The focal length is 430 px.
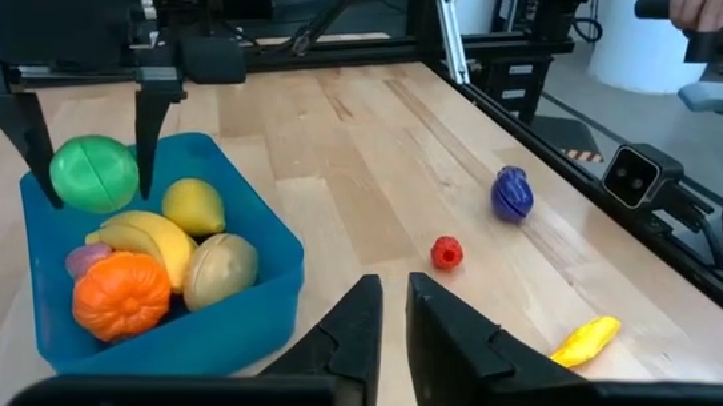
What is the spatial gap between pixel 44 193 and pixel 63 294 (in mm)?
83

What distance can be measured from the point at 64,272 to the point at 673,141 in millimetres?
3067

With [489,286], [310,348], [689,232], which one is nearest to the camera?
[310,348]

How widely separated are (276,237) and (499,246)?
7.04 inches

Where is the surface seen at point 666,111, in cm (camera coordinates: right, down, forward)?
(205.3, -61.8, 293.0)

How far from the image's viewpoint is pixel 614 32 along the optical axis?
131.50 inches

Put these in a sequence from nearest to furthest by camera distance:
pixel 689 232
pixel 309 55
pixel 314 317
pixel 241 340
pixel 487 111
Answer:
1. pixel 241 340
2. pixel 314 317
3. pixel 689 232
4. pixel 487 111
5. pixel 309 55

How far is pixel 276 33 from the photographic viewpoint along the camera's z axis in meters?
0.929

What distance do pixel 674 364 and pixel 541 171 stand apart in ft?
0.741

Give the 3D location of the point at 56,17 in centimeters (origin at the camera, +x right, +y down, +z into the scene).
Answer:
(-13.7, -8.3, 19.3)

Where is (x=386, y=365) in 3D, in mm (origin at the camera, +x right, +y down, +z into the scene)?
(14, 94, 246)

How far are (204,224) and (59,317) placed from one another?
0.112 metres

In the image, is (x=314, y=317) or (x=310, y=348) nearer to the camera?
(x=310, y=348)

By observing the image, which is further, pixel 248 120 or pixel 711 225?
pixel 248 120

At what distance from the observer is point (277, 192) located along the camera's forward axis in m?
0.390

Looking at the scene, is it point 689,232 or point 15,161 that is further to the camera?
point 15,161

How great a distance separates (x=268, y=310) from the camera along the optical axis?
22.5 centimetres

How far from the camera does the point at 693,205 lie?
0.334 meters

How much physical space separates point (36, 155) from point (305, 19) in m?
0.796

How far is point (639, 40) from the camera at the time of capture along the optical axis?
3.194 m

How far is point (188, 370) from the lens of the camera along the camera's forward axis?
0.701 ft

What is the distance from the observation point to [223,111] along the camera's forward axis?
0.532 metres

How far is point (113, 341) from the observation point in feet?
0.768
